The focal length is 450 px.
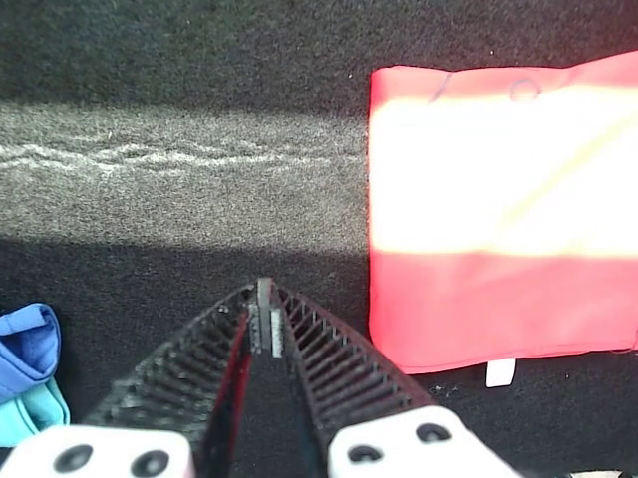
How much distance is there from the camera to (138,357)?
23.7cm

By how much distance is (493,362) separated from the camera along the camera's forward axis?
9.76 inches

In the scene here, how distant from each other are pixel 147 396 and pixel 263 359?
162 mm

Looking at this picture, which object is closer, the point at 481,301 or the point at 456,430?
the point at 456,430

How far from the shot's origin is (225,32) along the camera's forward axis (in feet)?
0.63

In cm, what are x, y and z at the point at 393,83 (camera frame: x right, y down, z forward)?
(3.7, -6.5, 19.8)

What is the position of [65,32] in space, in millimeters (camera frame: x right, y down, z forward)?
(-100, -83, 188)

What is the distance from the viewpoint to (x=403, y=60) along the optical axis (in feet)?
0.65

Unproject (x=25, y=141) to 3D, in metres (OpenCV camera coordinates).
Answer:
(-0.125, -0.040, 0.201)

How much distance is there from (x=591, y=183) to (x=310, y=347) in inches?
6.86

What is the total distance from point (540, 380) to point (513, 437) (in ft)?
0.13

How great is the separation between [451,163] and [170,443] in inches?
6.76

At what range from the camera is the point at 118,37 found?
0.622 ft

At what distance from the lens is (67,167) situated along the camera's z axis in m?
0.21

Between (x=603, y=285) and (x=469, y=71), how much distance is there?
12.6 cm

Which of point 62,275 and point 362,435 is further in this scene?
point 62,275

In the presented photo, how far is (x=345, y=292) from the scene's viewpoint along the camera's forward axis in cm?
23.1

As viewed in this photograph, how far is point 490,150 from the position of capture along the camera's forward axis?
0.20 meters

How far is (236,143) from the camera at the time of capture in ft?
0.68

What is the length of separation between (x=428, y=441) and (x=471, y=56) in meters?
0.17
